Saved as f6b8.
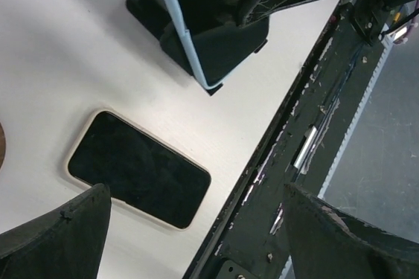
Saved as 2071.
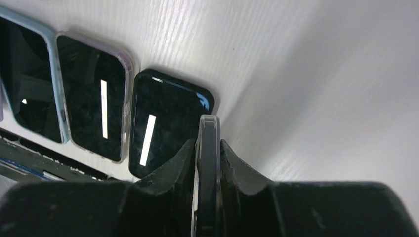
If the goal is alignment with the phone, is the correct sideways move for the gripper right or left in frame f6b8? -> left
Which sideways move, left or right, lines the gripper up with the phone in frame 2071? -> left
